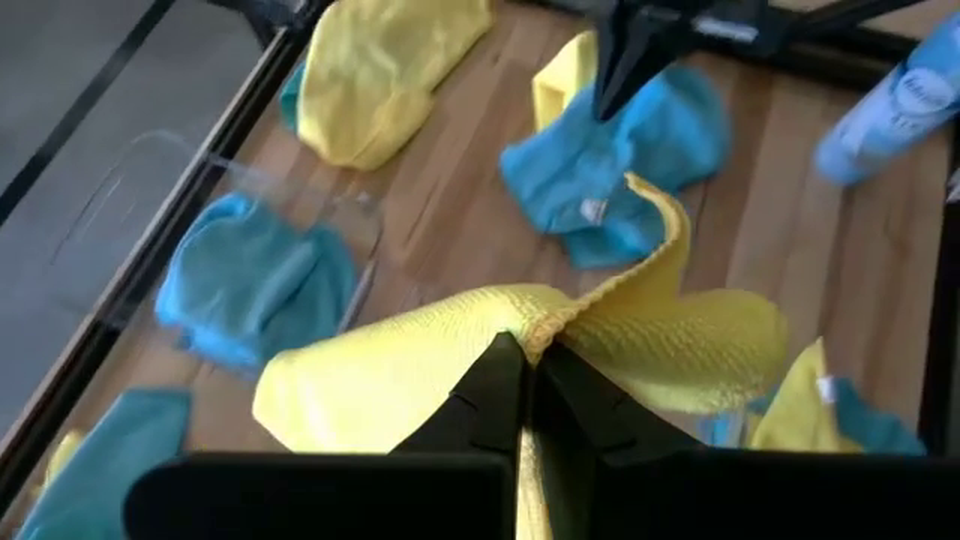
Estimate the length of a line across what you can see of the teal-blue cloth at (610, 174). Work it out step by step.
Real span: about 22.5 cm
Endpoints: (539, 230), (715, 95)
Apparent span = sqrt((715 - 539)^2 + (230 - 95)^2) = 222 px
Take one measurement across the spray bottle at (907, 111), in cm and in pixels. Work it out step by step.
Real span: about 5.8 cm
Endpoints: (880, 83), (928, 133)
Apparent span = sqrt((928 - 880)^2 + (133 - 83)^2) = 69 px
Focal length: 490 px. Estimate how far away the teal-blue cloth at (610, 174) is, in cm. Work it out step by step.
Distance from the camera = focal length * real span / apparent span = 490 * 22.5 / 222 = 49.7 cm
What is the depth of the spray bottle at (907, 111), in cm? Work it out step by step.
Distance from the camera = focal length * real span / apparent span = 490 * 5.8 / 69 = 41.2 cm
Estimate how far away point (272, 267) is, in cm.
45.8
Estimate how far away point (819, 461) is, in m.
0.035
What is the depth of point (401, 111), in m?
0.532
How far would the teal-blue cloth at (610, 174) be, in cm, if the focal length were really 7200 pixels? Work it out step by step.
Distance from the camera = focal length * real span / apparent span = 7200 * 22.5 / 222 = 729.7 cm
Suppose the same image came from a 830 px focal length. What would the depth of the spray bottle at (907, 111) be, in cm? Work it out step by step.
Distance from the camera = focal length * real span / apparent span = 830 * 5.8 / 69 = 69.8 cm
